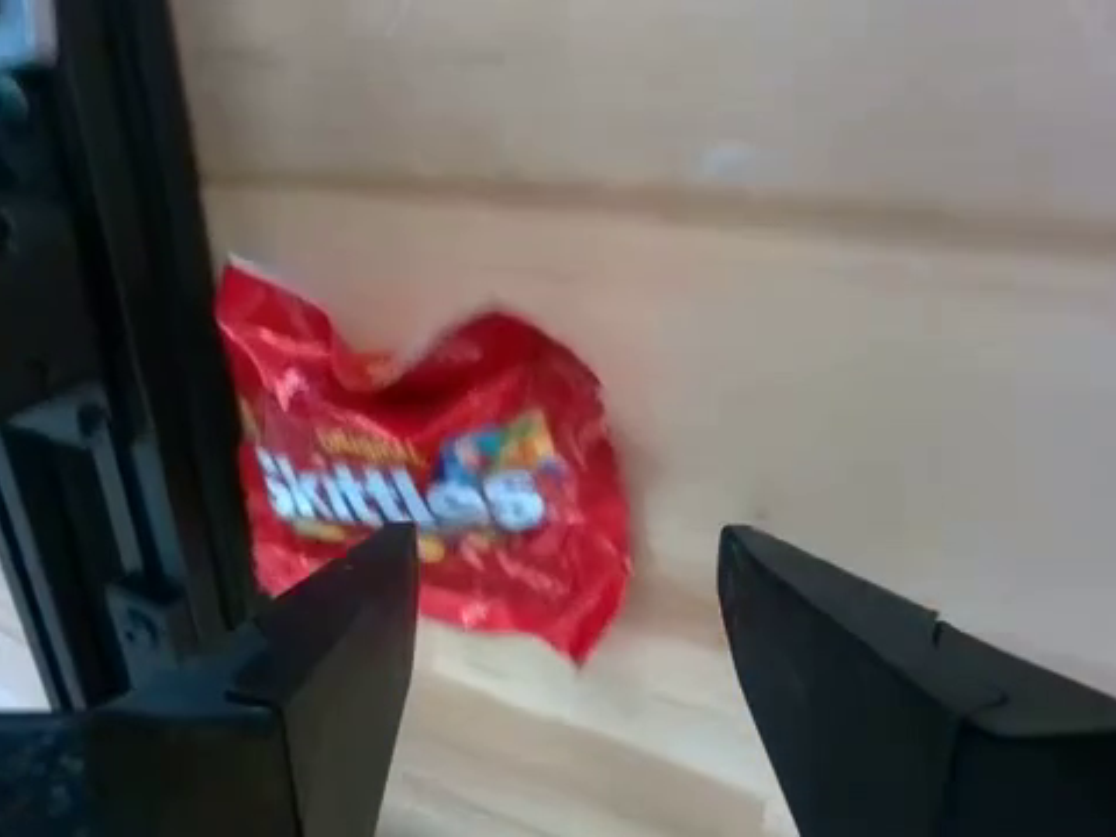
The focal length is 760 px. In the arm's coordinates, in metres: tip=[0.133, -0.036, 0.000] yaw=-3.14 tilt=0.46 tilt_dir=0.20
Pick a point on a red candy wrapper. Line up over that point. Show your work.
Red candy wrapper: at (445, 438)
Where the gripper would land: (594, 523)
Offset right in the picture ~ -0.023 m
Offset up in the picture ~ 0.012 m
Picture right, in the arm's axes = (cos(yaw), sin(yaw)) = (cos(-3.14), sin(-3.14)) = (-1.000, -0.002)
Picture up, in the arm's axes = (-sin(yaw), cos(yaw)) = (0.002, -1.000)
Move = offset right * picture right + offset up * picture up = -0.023 * (-1.000, -0.002) + 0.012 * (0.002, -1.000) = (0.023, -0.012) m
Target = tip + move = (0.133, -0.036) + (0.023, -0.012) = (0.156, -0.048) m
Length of the move = sqrt(0.023**2 + (-0.012)**2) = 0.026 m
Lined up before moving (within 0.02 m)? 0.026 >= 0.02, so no
